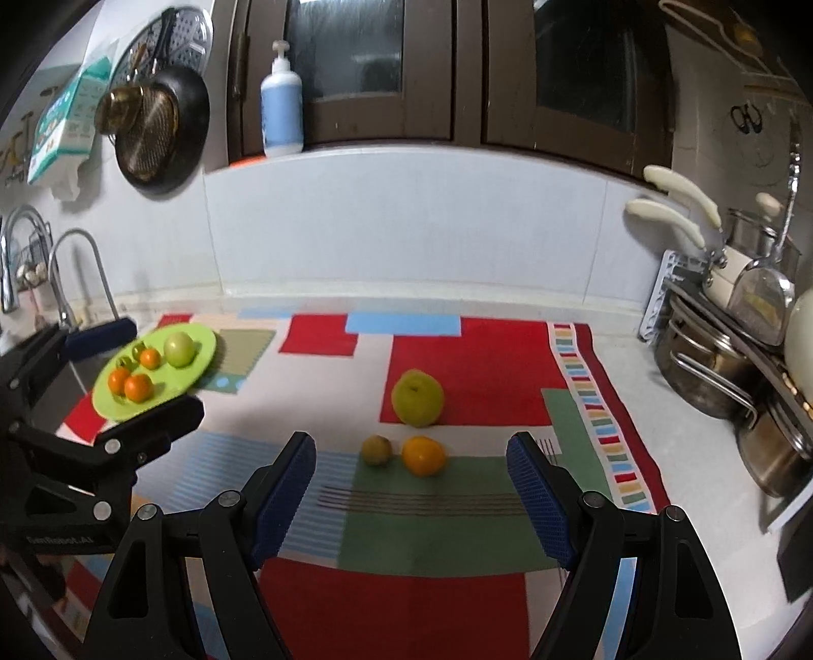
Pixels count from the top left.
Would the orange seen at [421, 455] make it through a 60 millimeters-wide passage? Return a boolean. true
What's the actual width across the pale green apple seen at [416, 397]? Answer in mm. 49 millimeters
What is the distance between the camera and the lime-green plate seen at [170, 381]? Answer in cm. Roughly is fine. 33 centimeters
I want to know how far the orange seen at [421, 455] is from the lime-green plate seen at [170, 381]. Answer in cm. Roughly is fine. 34 centimeters
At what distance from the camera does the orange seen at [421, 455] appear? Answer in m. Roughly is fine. 0.24 meters
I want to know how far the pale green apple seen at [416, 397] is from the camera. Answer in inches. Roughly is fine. 11 inches
